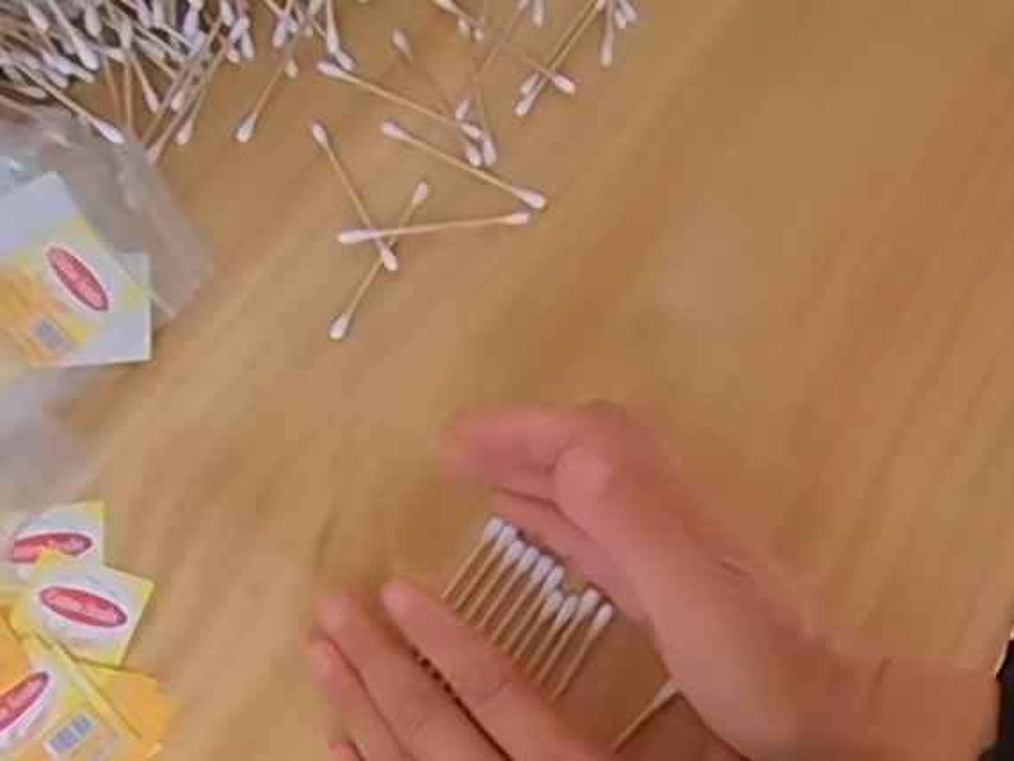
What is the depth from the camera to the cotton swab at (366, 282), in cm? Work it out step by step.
Edge pixels: (426, 181), (332, 340)
Real size parallel to the image plane ≈ 6.9 cm
Size in pixels = √((426 − 332)² + (340 − 181)²) = 185 px
Focal length ≈ 1050 px
Distance from the camera = focal length × real size / size in pixels = 1050 × 6.9 / 185 = 39.2 cm
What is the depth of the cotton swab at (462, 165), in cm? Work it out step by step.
Edge pixels: (381, 124), (545, 206)
Real size parallel to the image plane ≈ 7.1 cm
Size in pixels = √((545 − 381)² + (206 − 124)²) = 183 px
Distance from the camera = focal length × real size / size in pixels = 1050 × 7.1 / 183 = 40.7 cm
